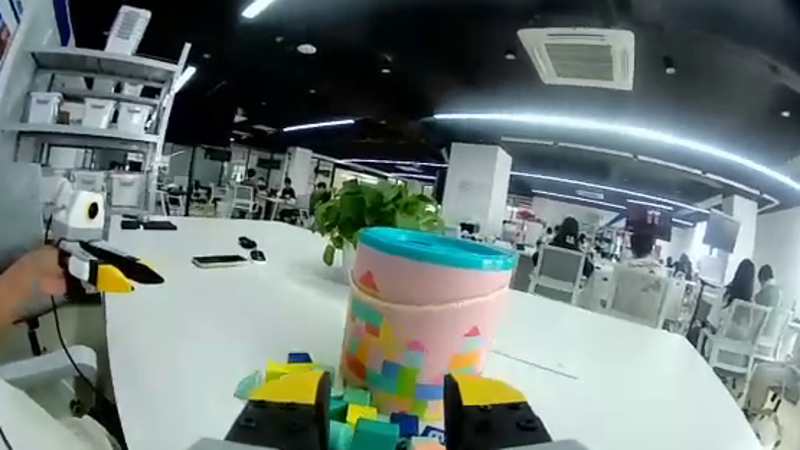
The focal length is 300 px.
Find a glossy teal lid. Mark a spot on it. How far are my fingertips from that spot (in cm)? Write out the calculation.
Where the fingertips would meet: at (400, 361), depth ≈ 12.8 cm
Glossy teal lid: at (485, 260), depth ≈ 28.8 cm
Forward = object depth - fingertip depth = 28.8 - 12.8 = 16.0 cm
Right of the fingertips ≈ 9.8 cm
Down from the fingertips ≈ -3.3 cm
Total distance = √(forward² + right² + down²) = √(16.0² + 9.8² + (-3.3)²) = 19.1 cm
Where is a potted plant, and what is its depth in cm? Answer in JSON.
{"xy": [362, 204], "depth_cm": 73.2}
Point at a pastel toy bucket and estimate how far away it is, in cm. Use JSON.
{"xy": [427, 297], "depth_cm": 28.8}
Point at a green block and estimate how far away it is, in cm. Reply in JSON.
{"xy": [375, 437], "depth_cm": 17.1}
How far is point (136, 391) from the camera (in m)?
0.23
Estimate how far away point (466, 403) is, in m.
0.09
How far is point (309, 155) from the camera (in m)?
5.84
